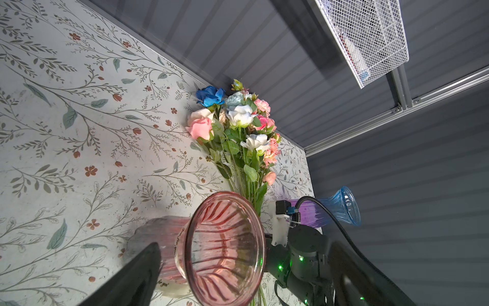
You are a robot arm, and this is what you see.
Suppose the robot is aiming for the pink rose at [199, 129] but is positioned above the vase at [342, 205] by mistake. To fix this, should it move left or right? Left.
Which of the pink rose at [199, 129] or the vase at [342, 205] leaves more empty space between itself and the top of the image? The vase.
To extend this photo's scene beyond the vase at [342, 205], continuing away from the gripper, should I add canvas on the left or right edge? Right.
